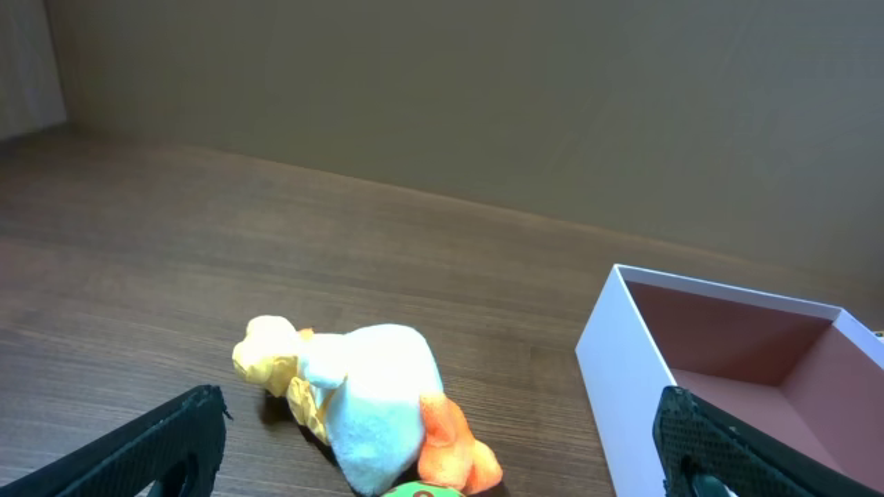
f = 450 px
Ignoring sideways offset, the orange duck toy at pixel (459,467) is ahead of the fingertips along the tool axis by 0.094 m.
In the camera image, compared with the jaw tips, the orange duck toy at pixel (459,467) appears lower.
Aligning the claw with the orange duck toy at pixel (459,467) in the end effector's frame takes 0.009 m right and 0.139 m down.
